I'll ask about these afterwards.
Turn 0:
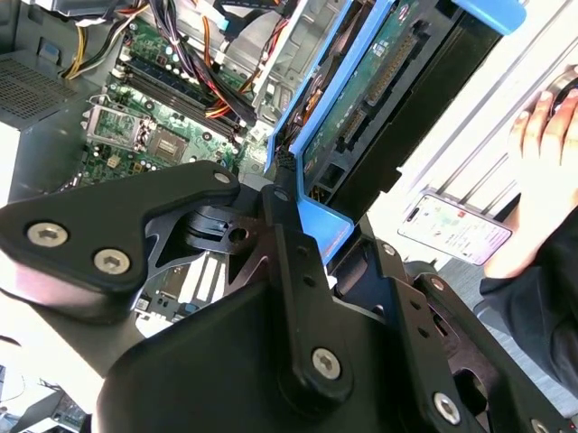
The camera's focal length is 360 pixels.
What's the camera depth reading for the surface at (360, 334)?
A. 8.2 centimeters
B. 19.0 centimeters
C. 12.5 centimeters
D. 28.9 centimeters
A
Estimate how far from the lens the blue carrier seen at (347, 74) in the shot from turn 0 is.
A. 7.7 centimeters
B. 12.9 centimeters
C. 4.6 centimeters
B
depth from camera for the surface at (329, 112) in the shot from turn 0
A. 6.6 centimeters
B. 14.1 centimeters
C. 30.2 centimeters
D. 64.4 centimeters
B
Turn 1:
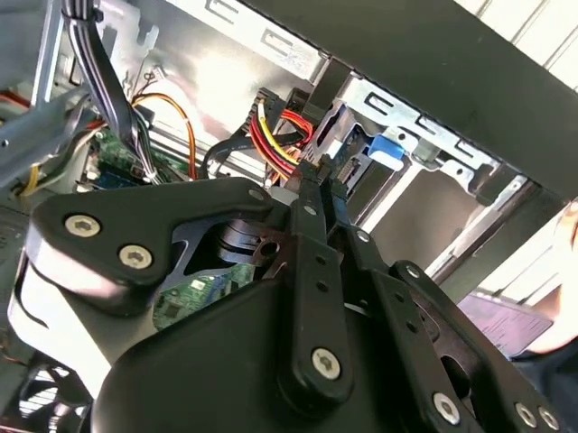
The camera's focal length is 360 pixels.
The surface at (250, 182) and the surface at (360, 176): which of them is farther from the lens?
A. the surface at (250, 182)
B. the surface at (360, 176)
B
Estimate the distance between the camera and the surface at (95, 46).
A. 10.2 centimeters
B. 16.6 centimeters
B
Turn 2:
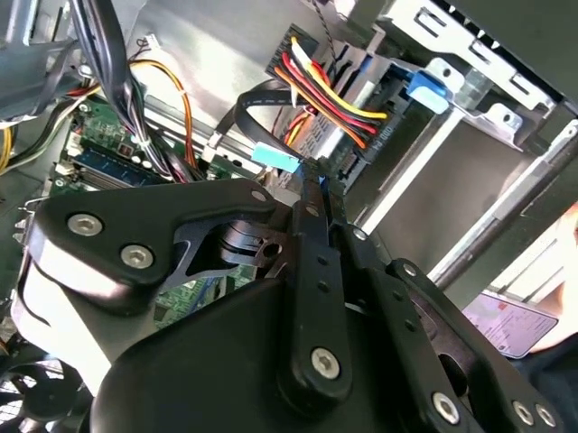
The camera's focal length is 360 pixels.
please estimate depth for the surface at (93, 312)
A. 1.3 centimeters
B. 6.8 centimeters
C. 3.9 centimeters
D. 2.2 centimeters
B
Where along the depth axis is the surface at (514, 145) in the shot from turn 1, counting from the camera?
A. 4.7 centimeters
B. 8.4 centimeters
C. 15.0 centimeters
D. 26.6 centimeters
C
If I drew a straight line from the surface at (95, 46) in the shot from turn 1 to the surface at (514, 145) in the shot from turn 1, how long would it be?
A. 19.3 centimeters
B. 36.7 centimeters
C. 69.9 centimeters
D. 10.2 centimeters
A
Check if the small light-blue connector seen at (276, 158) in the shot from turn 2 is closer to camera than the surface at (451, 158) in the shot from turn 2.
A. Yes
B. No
A
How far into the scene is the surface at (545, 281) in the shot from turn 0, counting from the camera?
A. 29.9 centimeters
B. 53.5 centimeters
B
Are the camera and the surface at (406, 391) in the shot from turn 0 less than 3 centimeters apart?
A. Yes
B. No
B
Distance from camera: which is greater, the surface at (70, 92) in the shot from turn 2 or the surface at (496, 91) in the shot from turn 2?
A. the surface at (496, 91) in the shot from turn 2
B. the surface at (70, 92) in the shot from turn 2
B
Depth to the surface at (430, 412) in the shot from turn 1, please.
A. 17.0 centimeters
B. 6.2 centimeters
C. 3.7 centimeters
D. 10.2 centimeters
B
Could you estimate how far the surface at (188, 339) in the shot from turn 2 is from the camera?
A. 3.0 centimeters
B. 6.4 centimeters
B
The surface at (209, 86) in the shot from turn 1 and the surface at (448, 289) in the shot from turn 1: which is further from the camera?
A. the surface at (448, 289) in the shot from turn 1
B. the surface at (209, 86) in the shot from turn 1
B
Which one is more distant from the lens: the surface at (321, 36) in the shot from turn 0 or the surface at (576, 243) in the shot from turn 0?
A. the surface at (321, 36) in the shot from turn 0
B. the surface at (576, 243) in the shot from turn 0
B
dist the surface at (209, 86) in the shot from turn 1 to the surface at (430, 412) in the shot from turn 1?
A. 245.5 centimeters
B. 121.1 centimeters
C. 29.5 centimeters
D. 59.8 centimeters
C
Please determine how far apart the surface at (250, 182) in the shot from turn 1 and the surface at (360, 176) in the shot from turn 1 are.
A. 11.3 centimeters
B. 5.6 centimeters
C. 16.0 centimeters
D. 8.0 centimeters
D
